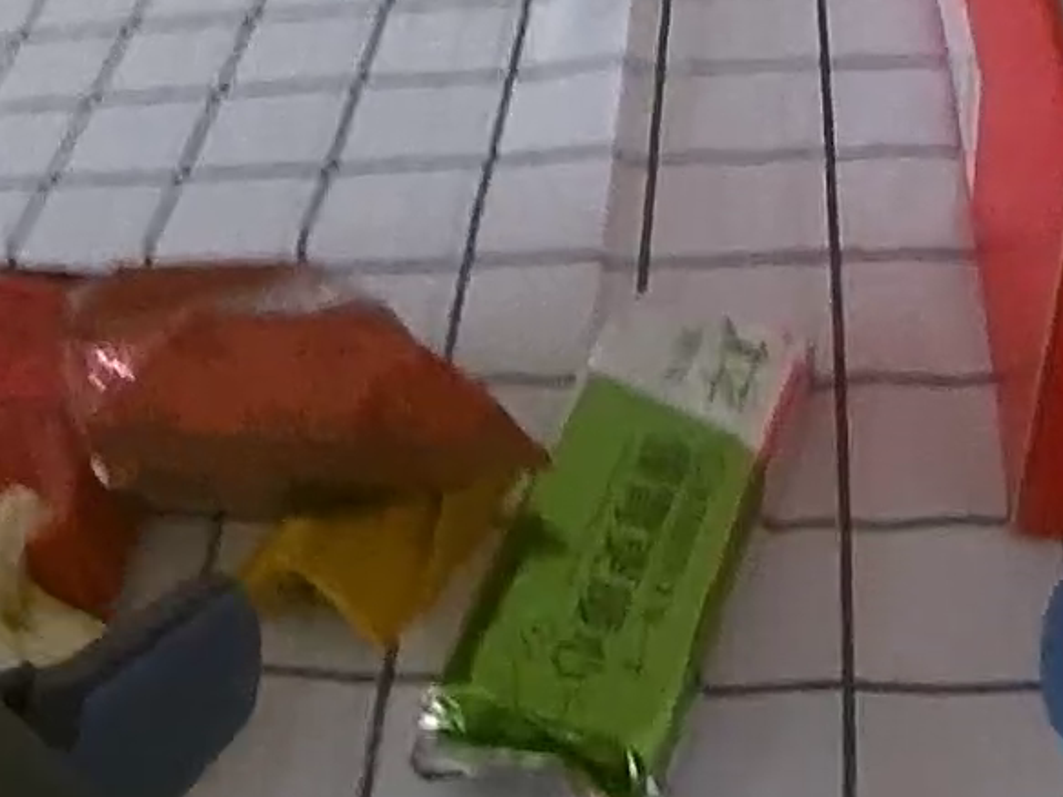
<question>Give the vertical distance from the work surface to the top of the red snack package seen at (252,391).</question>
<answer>7.8 cm</answer>
